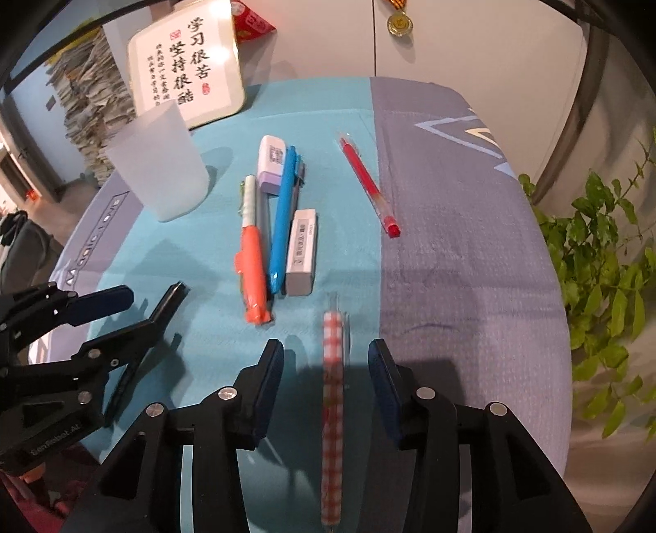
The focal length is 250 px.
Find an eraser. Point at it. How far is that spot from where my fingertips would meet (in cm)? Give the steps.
Where the fingertips would meet: pixel (327, 349), depth: about 12.9 cm
Eraser: pixel (302, 252), depth: about 15.5 cm
Ahead = object depth - fingertip depth = 15.5 - 12.9 = 2.6 cm
Right of the fingertips: about -1.5 cm
Down from the fingertips: about -5.3 cm
Straight-line distance = sqrt(ahead^2 + right^2 + down^2) = sqrt(2.6^2 + (-1.5)^2 + (-5.3)^2) = 6.1 cm
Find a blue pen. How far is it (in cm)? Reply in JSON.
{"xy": [283, 217], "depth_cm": 16.4}
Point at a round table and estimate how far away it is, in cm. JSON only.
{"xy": [472, 246], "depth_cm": 15.7}
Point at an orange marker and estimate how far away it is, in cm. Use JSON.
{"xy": [254, 275], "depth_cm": 14.0}
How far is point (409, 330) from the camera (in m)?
0.134
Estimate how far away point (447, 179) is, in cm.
19.2
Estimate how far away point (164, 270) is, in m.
0.172
